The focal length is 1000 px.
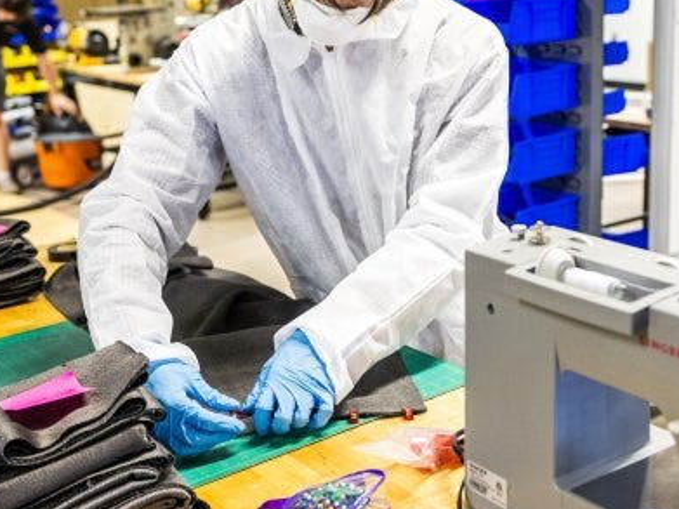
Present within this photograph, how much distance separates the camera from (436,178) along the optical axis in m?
1.57

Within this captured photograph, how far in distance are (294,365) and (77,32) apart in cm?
501

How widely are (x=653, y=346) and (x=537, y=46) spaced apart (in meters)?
2.29

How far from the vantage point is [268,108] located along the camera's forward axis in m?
1.68

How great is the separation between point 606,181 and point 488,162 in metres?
4.29

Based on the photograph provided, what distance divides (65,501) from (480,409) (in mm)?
444

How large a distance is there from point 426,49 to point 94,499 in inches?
35.3

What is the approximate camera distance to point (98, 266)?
1509mm

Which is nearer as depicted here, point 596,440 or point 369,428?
point 596,440

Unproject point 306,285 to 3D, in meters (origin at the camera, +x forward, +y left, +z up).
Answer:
(1.79, 0.06, -0.05)

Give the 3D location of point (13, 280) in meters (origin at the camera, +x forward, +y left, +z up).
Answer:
(1.95, 0.61, -0.05)

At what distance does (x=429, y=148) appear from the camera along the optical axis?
162 cm

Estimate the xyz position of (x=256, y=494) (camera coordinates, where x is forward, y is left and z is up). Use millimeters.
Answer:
(1198, 97, -280)

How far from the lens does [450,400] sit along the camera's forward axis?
1.40m

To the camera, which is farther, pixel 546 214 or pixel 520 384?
pixel 546 214

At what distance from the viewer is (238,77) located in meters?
1.66

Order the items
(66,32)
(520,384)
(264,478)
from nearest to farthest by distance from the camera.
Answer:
(520,384) → (264,478) → (66,32)

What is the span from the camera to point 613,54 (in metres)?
3.02

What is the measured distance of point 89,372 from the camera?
47.0 inches

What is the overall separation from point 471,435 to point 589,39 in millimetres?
2044

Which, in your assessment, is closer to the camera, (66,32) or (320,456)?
(320,456)

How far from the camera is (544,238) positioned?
104 cm

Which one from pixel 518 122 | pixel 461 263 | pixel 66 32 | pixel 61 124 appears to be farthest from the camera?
pixel 66 32
